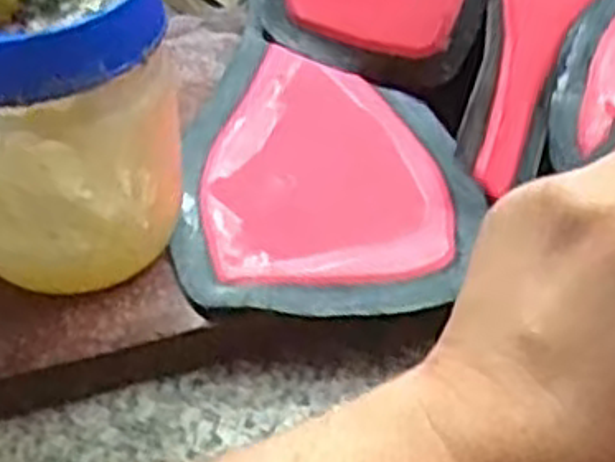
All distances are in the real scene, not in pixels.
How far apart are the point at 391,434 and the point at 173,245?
5.19 inches

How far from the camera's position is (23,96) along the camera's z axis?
28.3 cm

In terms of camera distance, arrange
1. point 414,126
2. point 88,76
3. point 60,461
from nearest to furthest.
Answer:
point 88,76, point 60,461, point 414,126

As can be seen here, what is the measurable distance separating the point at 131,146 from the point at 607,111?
193 millimetres

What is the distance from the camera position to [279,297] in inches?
13.59

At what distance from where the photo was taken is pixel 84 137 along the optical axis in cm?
29.9

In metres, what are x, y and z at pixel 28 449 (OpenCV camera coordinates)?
(-0.087, 0.068, 0.330)

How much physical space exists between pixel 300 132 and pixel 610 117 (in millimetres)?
120

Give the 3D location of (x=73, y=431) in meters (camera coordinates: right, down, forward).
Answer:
(-0.074, 0.063, 0.335)

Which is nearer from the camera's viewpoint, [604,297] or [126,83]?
[604,297]

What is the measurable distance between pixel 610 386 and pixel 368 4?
0.223m

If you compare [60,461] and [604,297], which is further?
[60,461]

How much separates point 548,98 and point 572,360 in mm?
180

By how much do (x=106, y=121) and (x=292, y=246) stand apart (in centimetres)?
8.8

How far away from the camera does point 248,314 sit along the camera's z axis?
34.7 cm

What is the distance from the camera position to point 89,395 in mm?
345

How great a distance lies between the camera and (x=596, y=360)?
248mm

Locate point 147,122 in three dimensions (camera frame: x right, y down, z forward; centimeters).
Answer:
(-4.8, -3.2, 31.1)

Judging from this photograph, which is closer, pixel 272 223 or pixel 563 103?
pixel 272 223

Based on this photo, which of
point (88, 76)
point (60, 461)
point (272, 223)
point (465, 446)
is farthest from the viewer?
point (272, 223)

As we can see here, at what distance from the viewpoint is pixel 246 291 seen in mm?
343

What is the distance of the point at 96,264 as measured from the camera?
1.090 feet

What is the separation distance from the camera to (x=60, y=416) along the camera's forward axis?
13.33 inches
